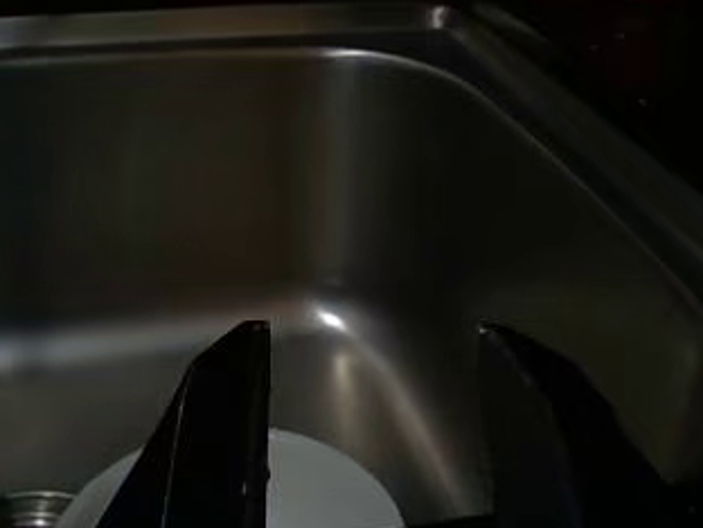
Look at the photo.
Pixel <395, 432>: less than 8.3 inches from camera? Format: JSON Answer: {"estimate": false}
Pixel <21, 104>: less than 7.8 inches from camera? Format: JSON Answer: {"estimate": false}
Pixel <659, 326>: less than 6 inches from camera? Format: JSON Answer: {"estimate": false}
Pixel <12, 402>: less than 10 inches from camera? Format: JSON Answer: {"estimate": false}
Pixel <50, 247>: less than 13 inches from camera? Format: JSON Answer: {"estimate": false}
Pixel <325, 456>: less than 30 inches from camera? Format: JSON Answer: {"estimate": true}
